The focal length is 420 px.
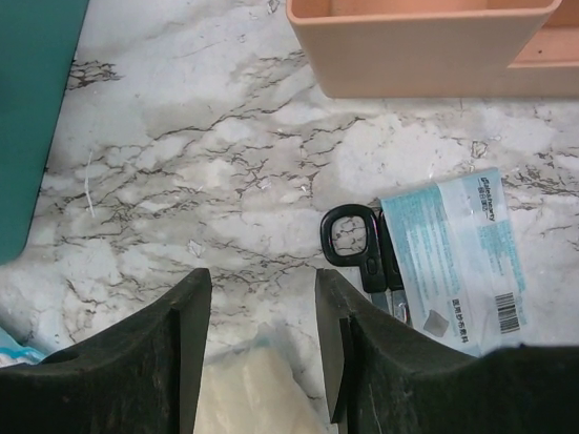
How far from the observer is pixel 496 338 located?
0.203m

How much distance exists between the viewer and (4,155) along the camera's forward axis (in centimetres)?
22.8

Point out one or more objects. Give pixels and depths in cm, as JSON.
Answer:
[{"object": "pouch", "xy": [249, 414], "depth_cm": 21.1}]

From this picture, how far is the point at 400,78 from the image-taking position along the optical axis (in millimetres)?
188

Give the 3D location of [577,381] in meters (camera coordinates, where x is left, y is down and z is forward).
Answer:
(-0.023, 0.013, 0.033)

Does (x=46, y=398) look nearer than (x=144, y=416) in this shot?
Yes

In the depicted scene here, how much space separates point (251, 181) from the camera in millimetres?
235

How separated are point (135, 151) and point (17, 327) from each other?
0.144 metres

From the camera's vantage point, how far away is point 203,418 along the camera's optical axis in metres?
0.221

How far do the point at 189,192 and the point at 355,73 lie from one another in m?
0.117

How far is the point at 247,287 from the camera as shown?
23.5 centimetres

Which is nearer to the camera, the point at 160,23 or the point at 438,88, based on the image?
the point at 438,88

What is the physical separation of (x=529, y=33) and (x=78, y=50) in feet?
0.820

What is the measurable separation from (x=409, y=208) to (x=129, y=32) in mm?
197

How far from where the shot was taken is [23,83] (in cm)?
22.6

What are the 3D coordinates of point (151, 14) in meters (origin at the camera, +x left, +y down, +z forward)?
(0.083, -0.123, 0.249)

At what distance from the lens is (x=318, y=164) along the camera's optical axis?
227 millimetres

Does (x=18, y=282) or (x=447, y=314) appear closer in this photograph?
(x=447, y=314)
